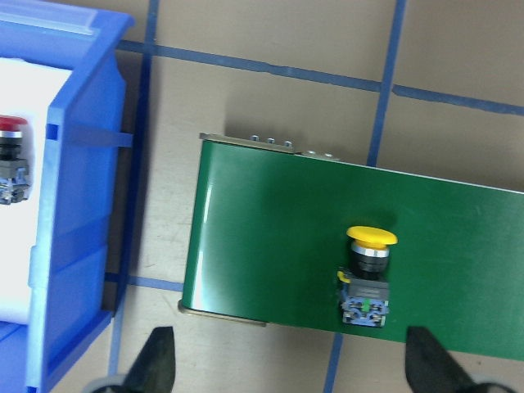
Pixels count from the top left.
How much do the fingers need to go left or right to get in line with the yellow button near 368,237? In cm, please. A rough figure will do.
That's 7cm right.
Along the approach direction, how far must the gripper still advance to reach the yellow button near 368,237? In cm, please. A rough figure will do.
It's 15cm.
